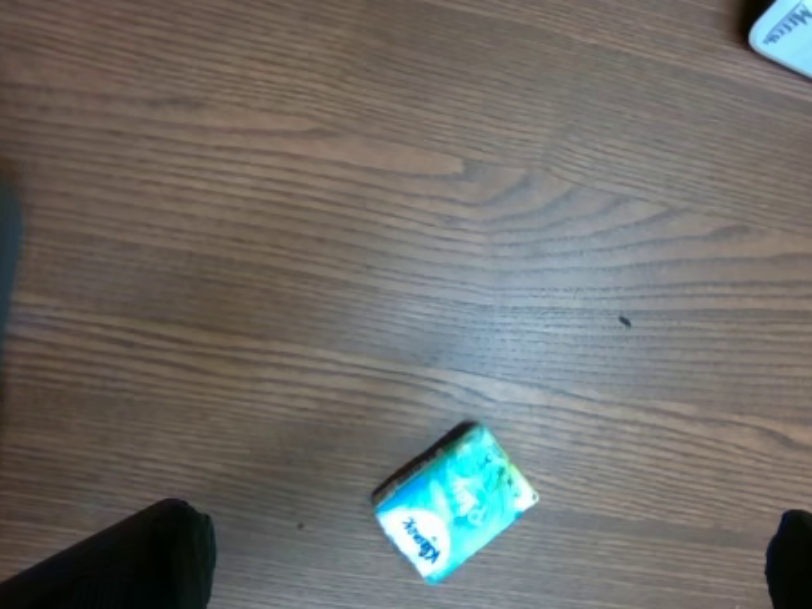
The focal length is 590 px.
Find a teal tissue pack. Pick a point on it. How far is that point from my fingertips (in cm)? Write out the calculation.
Where the fingertips would meet: pixel (478, 536), depth: about 9.5 cm
Teal tissue pack: pixel (459, 495), depth: about 31.0 cm
Ahead = object depth - fingertip depth = 31.0 - 9.5 = 21.5 cm
Right of the fingertips: about -1.2 cm
Down from the fingertips: about 5.4 cm
Distance = sqrt(ahead^2 + right^2 + down^2) = sqrt(21.5^2 + (-1.2)^2 + 5.4^2) = 22.2 cm
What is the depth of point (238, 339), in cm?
32.0
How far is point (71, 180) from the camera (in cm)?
30.7
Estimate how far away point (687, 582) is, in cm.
36.0
